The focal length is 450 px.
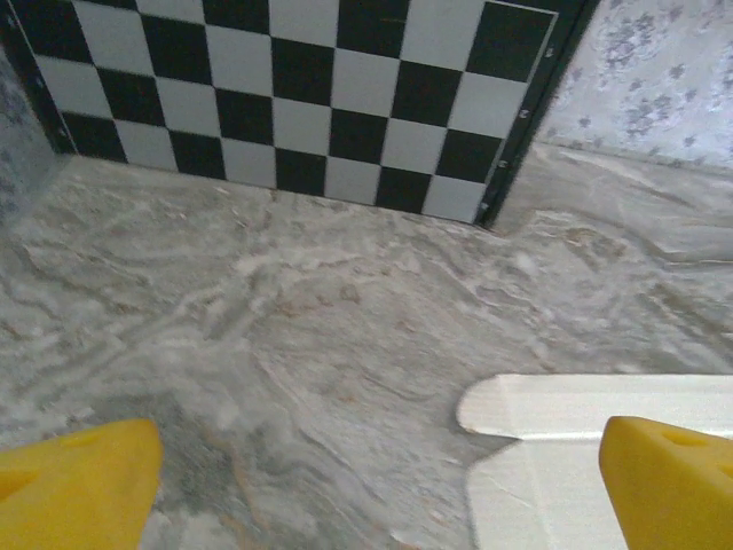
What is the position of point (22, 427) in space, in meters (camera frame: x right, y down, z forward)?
(-0.178, 0.078, 0.226)

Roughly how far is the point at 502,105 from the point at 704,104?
299 millimetres

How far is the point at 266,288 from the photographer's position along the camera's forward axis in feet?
0.987

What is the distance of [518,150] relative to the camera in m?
0.313

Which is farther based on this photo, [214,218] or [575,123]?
[575,123]

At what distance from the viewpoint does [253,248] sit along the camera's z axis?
32.1 cm

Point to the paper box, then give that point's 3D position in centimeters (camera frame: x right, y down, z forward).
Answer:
(596, 406), at (13.9, 8.1, 27.7)

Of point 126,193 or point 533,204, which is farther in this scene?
point 533,204

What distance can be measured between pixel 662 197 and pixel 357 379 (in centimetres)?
35.5

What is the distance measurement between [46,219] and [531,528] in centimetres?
36.4

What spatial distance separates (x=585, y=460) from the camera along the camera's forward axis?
0.254m

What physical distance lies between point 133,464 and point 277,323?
20.1 centimetres

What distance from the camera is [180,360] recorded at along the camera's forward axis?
0.260 m

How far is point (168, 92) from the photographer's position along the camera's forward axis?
1.001ft

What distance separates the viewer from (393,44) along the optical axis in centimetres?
26.6

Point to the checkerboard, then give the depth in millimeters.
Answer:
(308, 92), 295 millimeters

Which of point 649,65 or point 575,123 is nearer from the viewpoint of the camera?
point 649,65

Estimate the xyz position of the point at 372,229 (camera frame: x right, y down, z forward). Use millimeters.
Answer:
(1, -36, 349)

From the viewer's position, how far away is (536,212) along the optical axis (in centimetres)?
38.8
